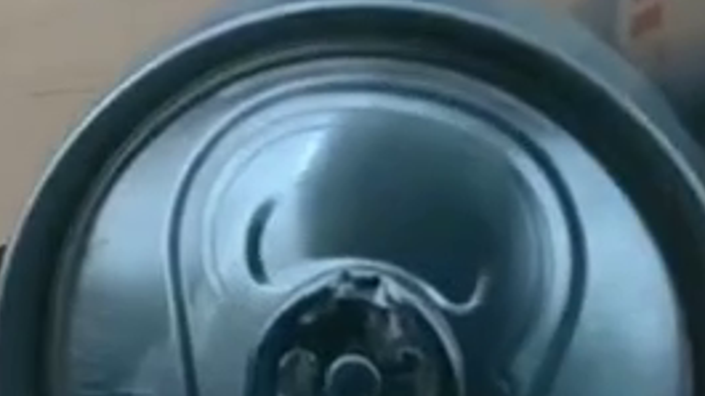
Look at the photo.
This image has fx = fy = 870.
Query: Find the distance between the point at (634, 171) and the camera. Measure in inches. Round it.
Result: 3 inches
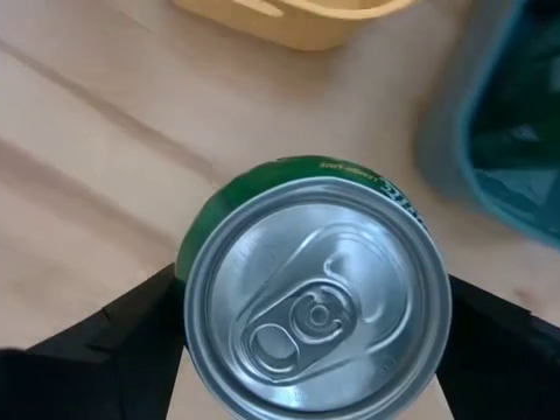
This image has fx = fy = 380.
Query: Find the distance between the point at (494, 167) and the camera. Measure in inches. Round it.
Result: 8 inches
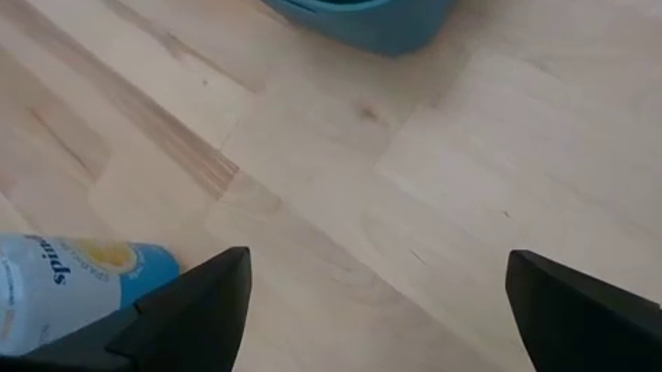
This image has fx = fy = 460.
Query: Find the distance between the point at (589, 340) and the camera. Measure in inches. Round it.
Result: 3 inches
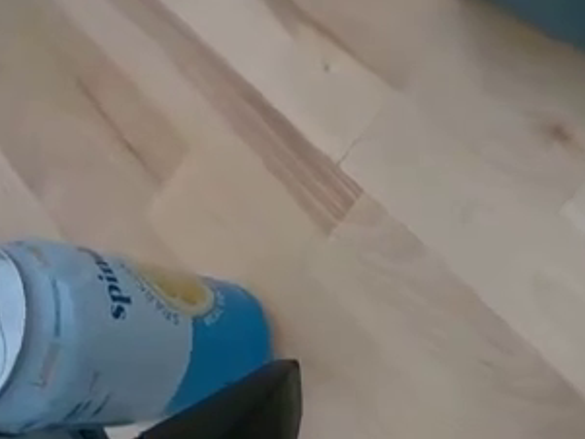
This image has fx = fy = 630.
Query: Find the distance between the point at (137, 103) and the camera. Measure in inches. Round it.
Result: 15 inches
